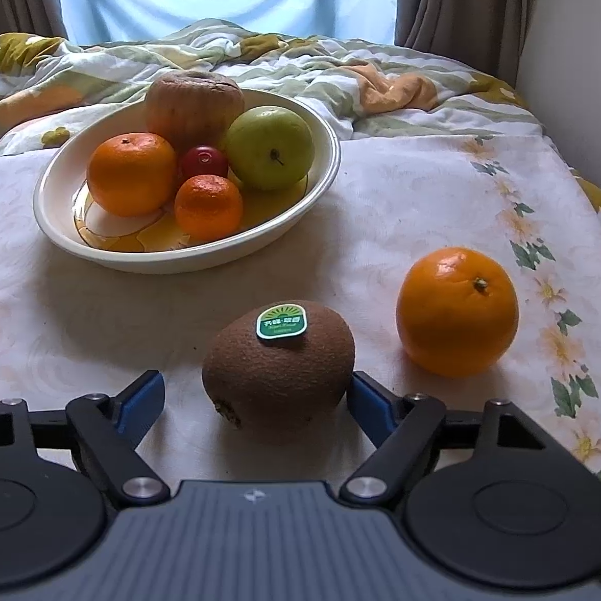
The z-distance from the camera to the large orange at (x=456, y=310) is 13.1cm.
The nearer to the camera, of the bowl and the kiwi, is the kiwi.
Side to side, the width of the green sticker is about 1.8cm.
